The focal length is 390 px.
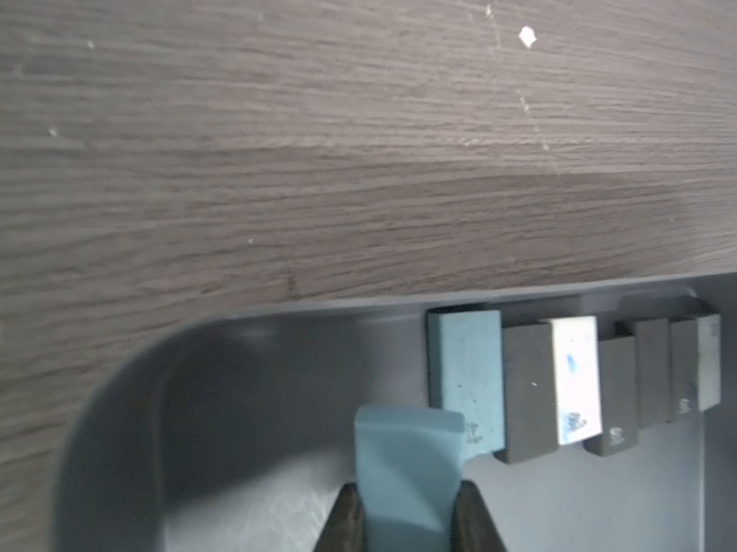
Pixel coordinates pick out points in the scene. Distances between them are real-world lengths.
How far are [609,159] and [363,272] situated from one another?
13.0 cm

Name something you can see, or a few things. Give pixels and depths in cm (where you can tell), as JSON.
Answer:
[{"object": "storage box", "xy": [119, 435]}, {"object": "blue eraser", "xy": [403, 465], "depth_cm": 7.3}]

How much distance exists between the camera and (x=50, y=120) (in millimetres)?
93

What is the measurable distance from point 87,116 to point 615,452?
8.11 inches

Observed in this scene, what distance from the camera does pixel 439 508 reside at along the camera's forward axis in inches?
2.88

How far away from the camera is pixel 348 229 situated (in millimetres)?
119

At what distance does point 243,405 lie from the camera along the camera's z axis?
0.104 m

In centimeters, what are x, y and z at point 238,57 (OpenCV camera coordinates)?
(-3.4, -5.4, 10.8)

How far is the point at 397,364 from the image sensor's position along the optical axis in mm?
123

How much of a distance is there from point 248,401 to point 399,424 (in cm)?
5.0

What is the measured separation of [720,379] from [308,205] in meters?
0.232

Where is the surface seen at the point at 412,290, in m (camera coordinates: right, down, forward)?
(0.015, 0.004, 0.127)

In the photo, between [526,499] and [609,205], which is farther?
[609,205]

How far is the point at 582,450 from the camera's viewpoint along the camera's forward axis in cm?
15.9

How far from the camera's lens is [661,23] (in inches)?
7.26

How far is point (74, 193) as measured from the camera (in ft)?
0.311

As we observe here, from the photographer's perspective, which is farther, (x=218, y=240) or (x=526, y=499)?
(x=526, y=499)
